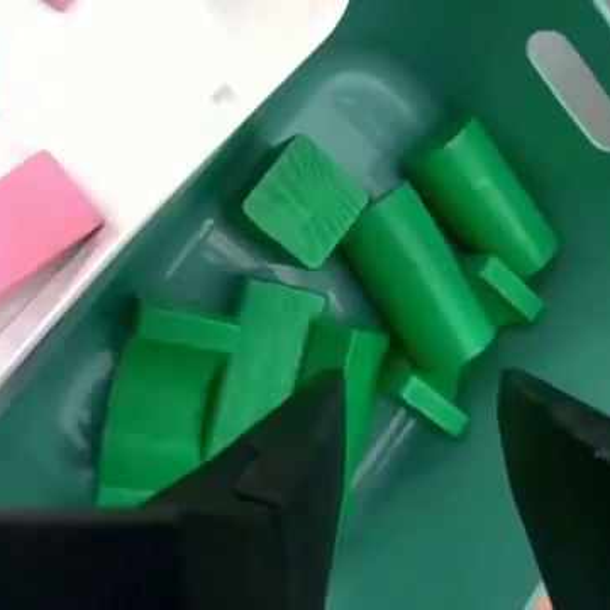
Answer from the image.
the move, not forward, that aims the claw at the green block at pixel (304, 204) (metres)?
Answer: 0.029 left; 0.026 up
